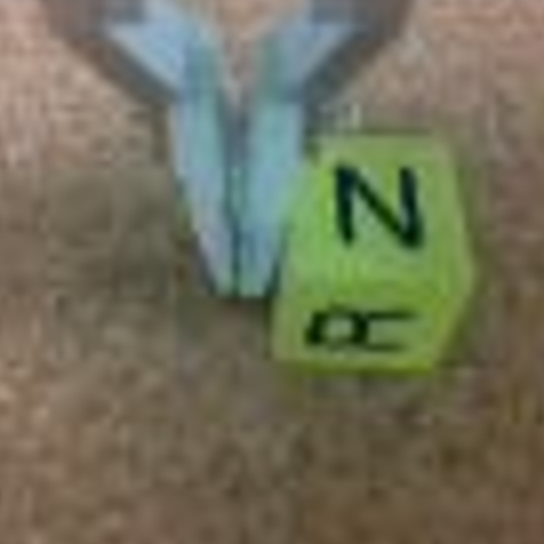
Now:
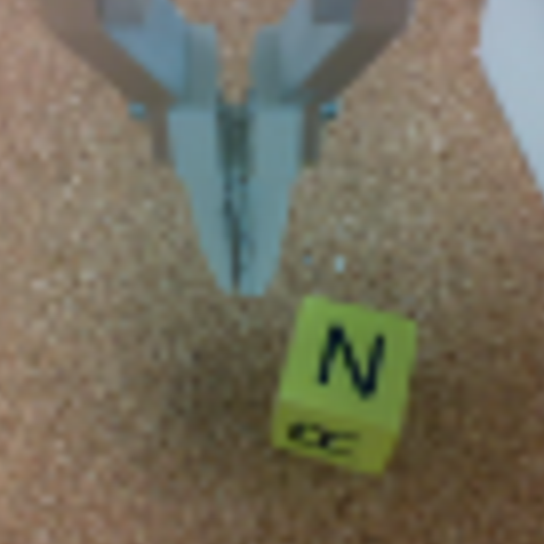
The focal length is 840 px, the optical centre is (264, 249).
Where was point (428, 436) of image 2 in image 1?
[506, 313]
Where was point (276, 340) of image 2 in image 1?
hidden
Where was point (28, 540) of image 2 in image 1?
out of view
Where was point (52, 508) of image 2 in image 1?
out of view
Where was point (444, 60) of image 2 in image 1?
out of view
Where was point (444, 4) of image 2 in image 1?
out of view
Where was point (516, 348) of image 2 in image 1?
out of view
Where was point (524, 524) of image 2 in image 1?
out of view
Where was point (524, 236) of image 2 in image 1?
out of view
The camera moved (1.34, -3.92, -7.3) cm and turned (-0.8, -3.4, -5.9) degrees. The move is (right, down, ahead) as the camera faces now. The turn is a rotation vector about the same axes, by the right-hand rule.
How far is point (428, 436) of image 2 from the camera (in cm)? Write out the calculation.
Match in image 1: (506, 313)
Lens distortion: small
With the camera's turn undone = (506, 313) rotated by (0.8, 3.4, 5.9) degrees = (553, 330)
Parallax in x = 553 − 428 = 125 px
Pixels from centre = 553 − 264 = 289 px
Depth = (focal length × move right − pixels from centre × move ahead) / parallax = (840 × 1.34 − 289 × (-7.3)) / 125 = (1125.6 − (-2109.7)) / 125 = 3235.3 / 125 = 25.9 cm
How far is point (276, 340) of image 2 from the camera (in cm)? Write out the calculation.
Match in image 1: hidden, so can't triangulate
Depth by eye ≈ 27.4 cm
